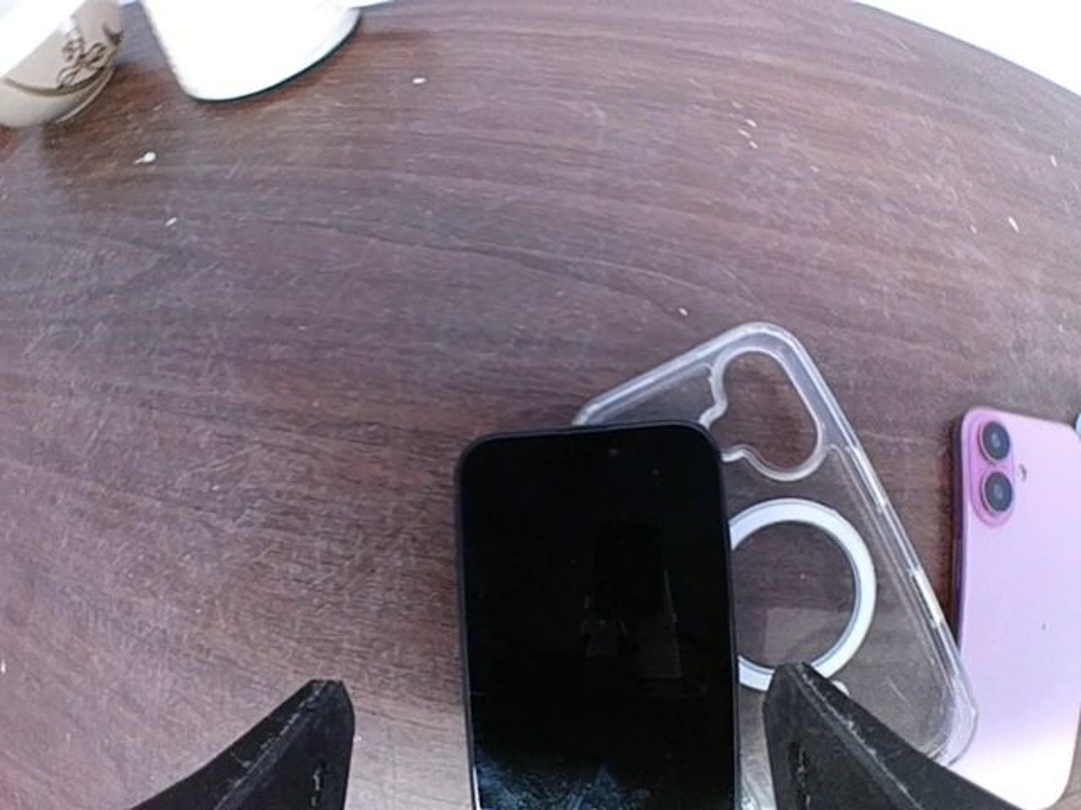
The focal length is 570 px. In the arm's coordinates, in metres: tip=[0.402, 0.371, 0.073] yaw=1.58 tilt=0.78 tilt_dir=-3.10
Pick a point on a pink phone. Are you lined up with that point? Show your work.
Pink phone: pixel (1019, 463)
Where the gripper would land if lowered straight down: (563, 679)
Gap right in the image ≈ 0.163 m
Gap up in the image ≈ 0.051 m
Image right, in the arm's axes = (cos(yaw), sin(yaw)) = (cos(1.58), sin(1.58)) = (-0.009, 1.000)
Image up, in the arm's axes = (-sin(yaw), cos(yaw)) = (-1.000, -0.009)
Move = gap right × image right + gap up × image up = 0.163 × (-0.009, 1.000) + 0.051 × (-1.000, -0.009) = (-0.052, 0.163) m
Target = tip + move = (0.402, 0.371) + (-0.052, 0.163) = (0.350, 0.534) m
Length of the move = √((-0.052)² + 0.163²) = 0.171 m
Lined up (within 0.02 m)? 0.171 ≥ 0.02, so no
